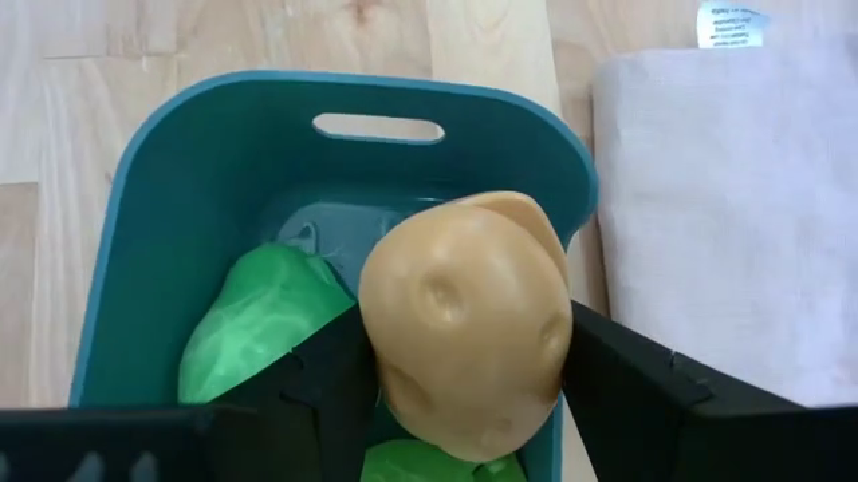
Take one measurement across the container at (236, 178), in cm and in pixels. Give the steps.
Real span ≈ 9.6 cm
Edges: (93, 280), (531, 103)
Span in pixels = √((531 − 93)² + (280 − 103)²) = 472 px
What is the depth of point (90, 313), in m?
0.082
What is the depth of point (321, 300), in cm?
11.6
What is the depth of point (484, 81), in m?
0.151
